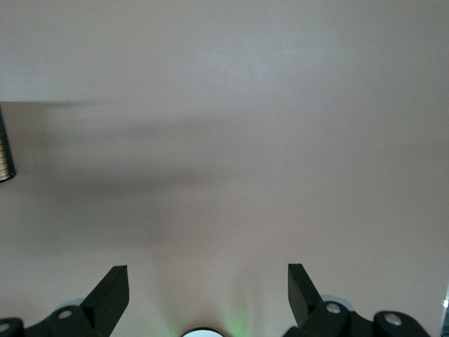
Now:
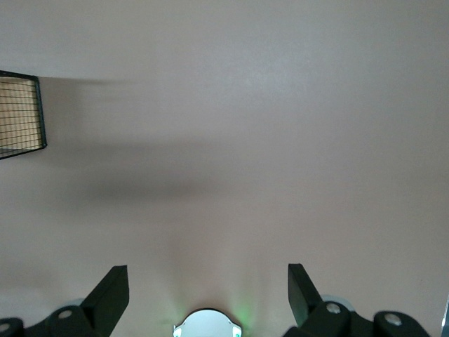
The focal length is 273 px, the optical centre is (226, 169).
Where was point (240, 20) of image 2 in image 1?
[213, 28]
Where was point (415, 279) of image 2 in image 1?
[412, 284]
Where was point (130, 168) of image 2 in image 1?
[108, 192]
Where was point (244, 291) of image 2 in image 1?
[237, 308]
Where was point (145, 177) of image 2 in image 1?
[125, 200]
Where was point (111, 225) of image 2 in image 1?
[93, 252]
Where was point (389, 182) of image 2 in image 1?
[381, 189]
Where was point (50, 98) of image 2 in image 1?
[14, 124]
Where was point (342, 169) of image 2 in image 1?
[331, 179]
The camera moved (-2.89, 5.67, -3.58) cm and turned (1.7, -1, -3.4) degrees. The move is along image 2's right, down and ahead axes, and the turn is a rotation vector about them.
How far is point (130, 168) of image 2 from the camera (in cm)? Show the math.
Same point in image 1: (108, 192)
Lens distortion: small
Without the rotation = (108, 192) rotated by (-1.7, 1, 3.4) degrees = (112, 193)
Shift in y = 193 − 168 = 25 px
Pixels from centre = 193 − 169 = 24 px
Depth = (focal length × move down − pixels from centre × move ahead) ÷ shift = (273 × 5.67 − 24 × (-3.58)) ÷ 25 = (1547.91 − (-85.92)) ÷ 25 = 1633.83 ÷ 25 = 65.4 cm
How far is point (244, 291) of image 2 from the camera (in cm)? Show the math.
Same point in image 1: (237, 308)
Lens distortion: small
Without the rotation = (237, 308) rotated by (-1.7, 1, 3.4) degrees = (233, 319)
Shift in y = 319 − 291 = 28 px
Pixels from centre = 319 − 169 = 150 px
Depth = (focal length × move down − pixels from centre × move ahead) ÷ shift = (273 × 5.67 − 150 × (-3.58)) ÷ 28 = (1547.91 − (-537)) ÷ 28 = 2084.91 ÷ 28 = 74.5 cm
